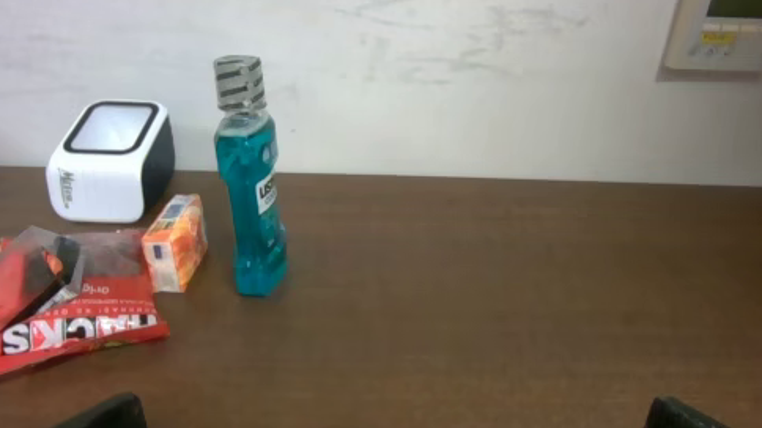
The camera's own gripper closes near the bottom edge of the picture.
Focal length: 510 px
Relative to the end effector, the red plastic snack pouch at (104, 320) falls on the left.
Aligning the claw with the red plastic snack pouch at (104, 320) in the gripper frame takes 19.0 cm left and 11.9 cm down.
